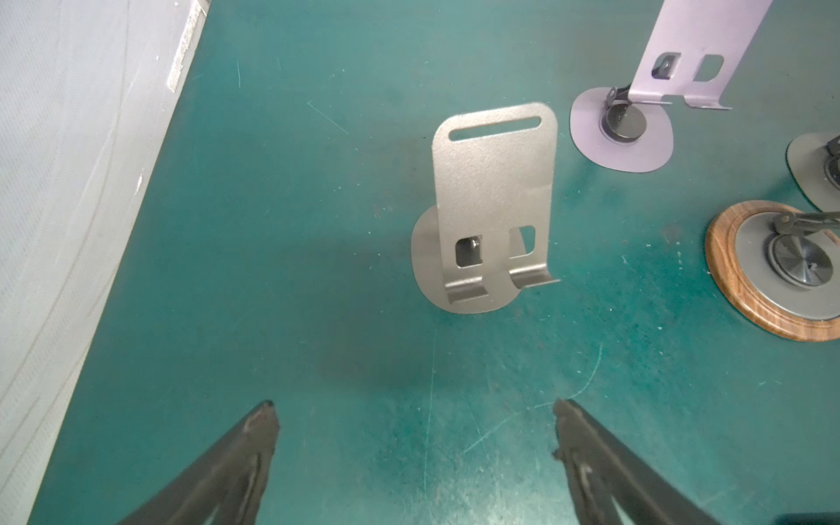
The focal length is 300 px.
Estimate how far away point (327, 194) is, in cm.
23.6
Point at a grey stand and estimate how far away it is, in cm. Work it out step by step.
Pixel: (474, 267)
Edge pixels: (431, 207), (550, 208)
Size in pixels = sqrt((550 - 431)^2 + (208 - 207)^2) = 119 px
True size: about 6.1 cm
Distance = focal length * true size / size in pixels = 300 * 6.1 / 119 = 15.4 cm
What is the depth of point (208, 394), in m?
0.19
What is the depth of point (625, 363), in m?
0.19
